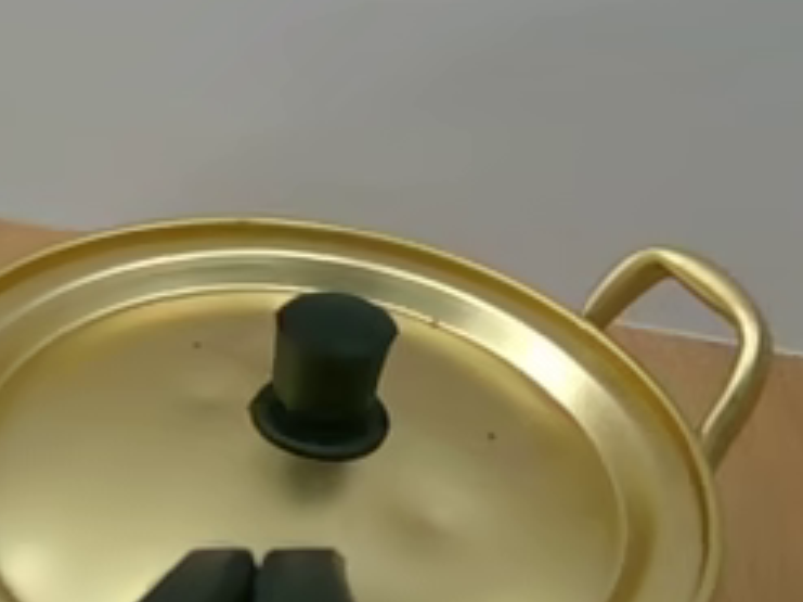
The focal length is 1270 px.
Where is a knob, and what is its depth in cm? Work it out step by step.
Position in the image: (316, 411)
Endpoints: (317, 460), (329, 294)
Span in the image = √((329 − 317)² + (460 − 294)²) = 166 px
Real span ≈ 3.1 cm
Depth = focal length × real span ÷ span in the image = 1270 × 3.1 ÷ 166 = 23.7 cm
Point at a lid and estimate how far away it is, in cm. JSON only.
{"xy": [121, 411], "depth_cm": 24.2}
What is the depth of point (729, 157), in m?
0.415
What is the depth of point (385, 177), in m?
0.425
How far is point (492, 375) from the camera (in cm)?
28.5
